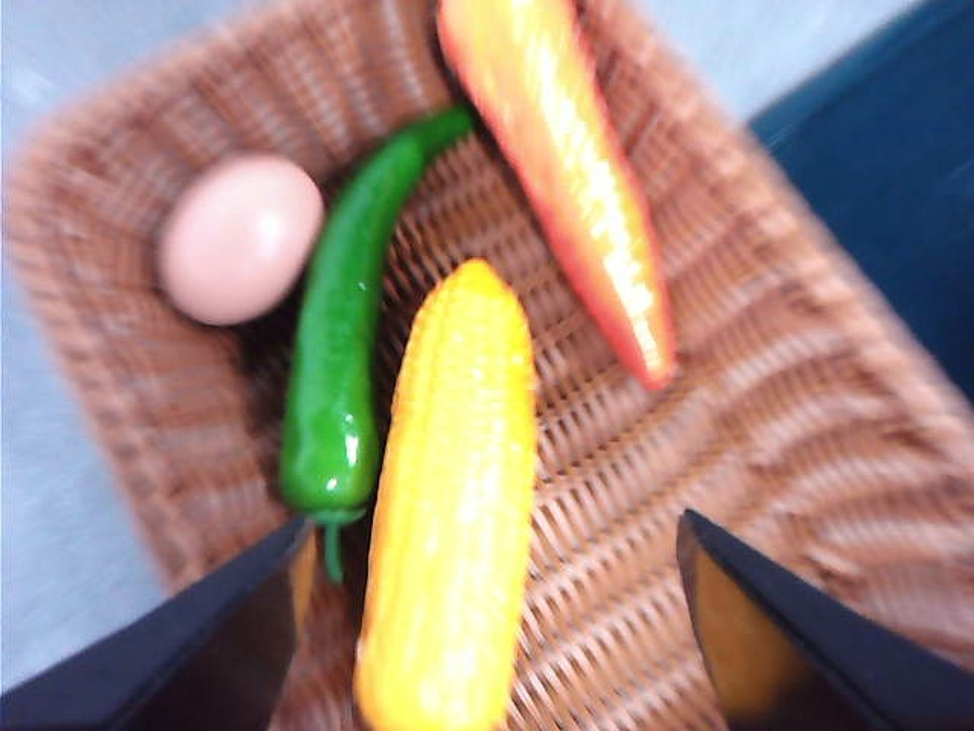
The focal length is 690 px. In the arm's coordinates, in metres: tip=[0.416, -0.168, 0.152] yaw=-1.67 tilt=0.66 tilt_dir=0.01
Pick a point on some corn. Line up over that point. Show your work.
Corn: at (449, 518)
Spot straight below the gripper: (525, 547)
Error right in the image ≈ -0.020 m
Error up in the image ≈ 0.008 m
Image right, in the arm's axes = (cos(yaw), sin(yaw)) = (cos(-1.67), sin(-1.67)) = (-0.099, -0.995)
Image up, in the arm's axes = (-sin(yaw), cos(yaw)) = (0.995, -0.099)
Move = error right × image right + error up × image up = -0.020 × (-0.099, -0.995) + 0.008 × (0.995, -0.099) = (0.010, 0.019) m
Target = tip + move = (0.416, -0.168) + (0.010, 0.019) = (0.426, -0.149) m
Distance to move = √(0.010² + 0.019²) = 0.021 m
Lined up before moving (within 0.02 m)? 0.021 ≥ 0.02, so no
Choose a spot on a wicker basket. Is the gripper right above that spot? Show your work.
Wicker basket: at (761, 396)
Spot straight below the gripper: (525, 547)
Error right in the image ≈ 0.074 m
Error up in the image ≈ 0.047 m
Image right, in the arm's axes = (cos(yaw), sin(yaw)) = (cos(-1.67), sin(-1.67)) = (-0.099, -0.995)
Image up, in the arm's axes = (-sin(yaw), cos(yaw)) = (0.995, -0.099)
Move = error right × image right + error up × image up = 0.074 × (-0.099, -0.995) + 0.047 × (0.995, -0.099) = (0.039, -0.078) m
Target = tip + move = (0.416, -0.168) + (0.039, -0.078) = (0.455, -0.246) m
Distance to move = √(0.039² + (-0.078)²) = 0.087 m
Lined up (within 0.02 m)? 0.087 ≥ 0.02, so no
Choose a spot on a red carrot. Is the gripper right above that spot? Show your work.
Red carrot: at (563, 153)
Spot straight below the gripper: (525, 547)
Error right in the image ≈ 0.014 m
Error up in the image ≈ 0.117 m
Image right, in the arm's axes = (cos(yaw), sin(yaw)) = (cos(-1.67), sin(-1.67)) = (-0.099, -0.995)
Image up, in the arm's axes = (-sin(yaw), cos(yaw)) = (0.995, -0.099)
Move = error right × image right + error up × image up = 0.014 × (-0.099, -0.995) + 0.117 × (0.995, -0.099) = (0.115, -0.026) m
Target = tip + move = (0.416, -0.168) + (0.115, -0.026) = (0.531, -0.194) m
Distance to move = √(0.115² + (-0.026)²) = 0.118 m
Lined up (within 0.02 m)? 0.118 ≥ 0.02, so no
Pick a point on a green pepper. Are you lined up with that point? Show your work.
Green pepper: at (343, 351)
Spot straight below the gripper: (525, 547)
Error right in the image ≈ -0.056 m
Error up in the image ≈ 0.061 m
Image right, in the arm's axes = (cos(yaw), sin(yaw)) = (cos(-1.67), sin(-1.67)) = (-0.099, -0.995)
Image up, in the arm's axes = (-sin(yaw), cos(yaw)) = (0.995, -0.099)
Move = error right × image right + error up × image up = -0.056 × (-0.099, -0.995) + 0.061 × (0.995, -0.099) = (0.066, 0.050) m
Target = tip + move = (0.416, -0.168) + (0.066, 0.050) = (0.482, -0.118) m
Distance to move = √(0.066² + 0.050²) = 0.083 m
Lined up (within 0.02 m)? 0.083 ≥ 0.02, so no
